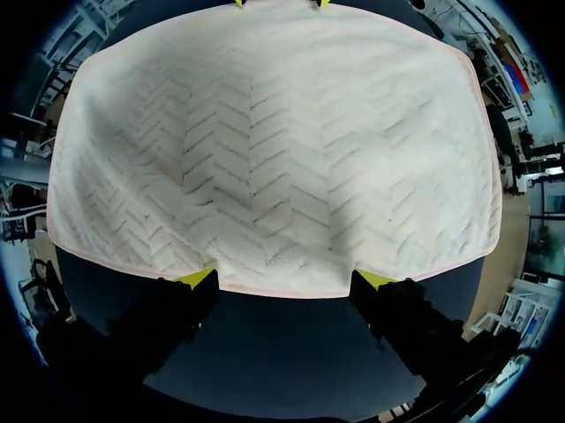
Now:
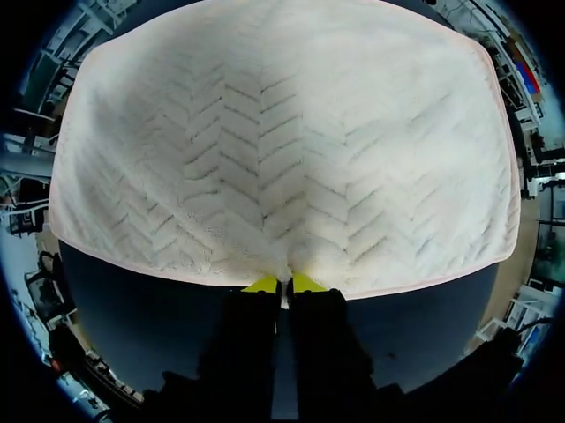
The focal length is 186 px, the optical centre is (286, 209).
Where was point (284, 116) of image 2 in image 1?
[272, 130]
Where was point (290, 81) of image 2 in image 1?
[277, 98]
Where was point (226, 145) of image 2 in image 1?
[220, 157]
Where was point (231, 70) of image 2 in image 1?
[223, 86]
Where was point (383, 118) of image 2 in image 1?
[362, 129]
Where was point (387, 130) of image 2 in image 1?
[366, 140]
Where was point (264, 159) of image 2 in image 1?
[254, 169]
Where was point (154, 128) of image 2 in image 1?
[151, 139]
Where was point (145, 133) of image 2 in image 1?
[143, 144]
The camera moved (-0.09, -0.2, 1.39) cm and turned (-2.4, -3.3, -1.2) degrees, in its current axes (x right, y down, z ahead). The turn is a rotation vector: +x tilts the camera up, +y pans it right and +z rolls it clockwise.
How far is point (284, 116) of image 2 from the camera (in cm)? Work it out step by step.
Match in image 1: (272, 130)
Lens distortion: too large to triangulate
Depth by eye ≈ 11.1 cm
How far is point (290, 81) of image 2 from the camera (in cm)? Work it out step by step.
Match in image 1: (277, 98)
Lens distortion: too large to triangulate
Depth by eye ≈ 11.0 cm
